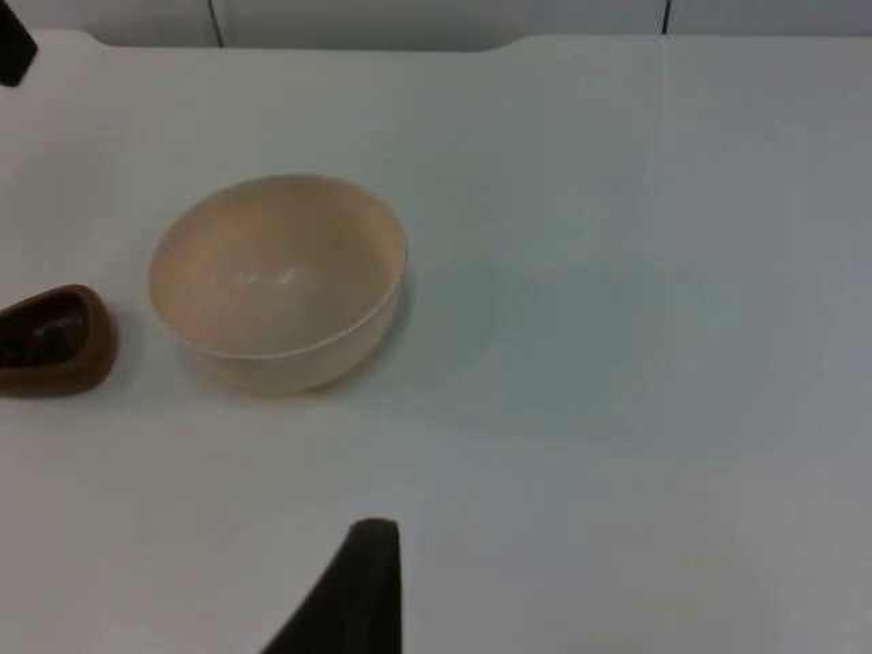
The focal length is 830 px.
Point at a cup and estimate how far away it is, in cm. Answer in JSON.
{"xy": [53, 341], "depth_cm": 51.4}
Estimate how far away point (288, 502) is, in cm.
44.1
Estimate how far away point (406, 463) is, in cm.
45.1
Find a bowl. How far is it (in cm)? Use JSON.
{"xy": [279, 279], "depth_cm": 54.3}
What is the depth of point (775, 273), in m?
0.53
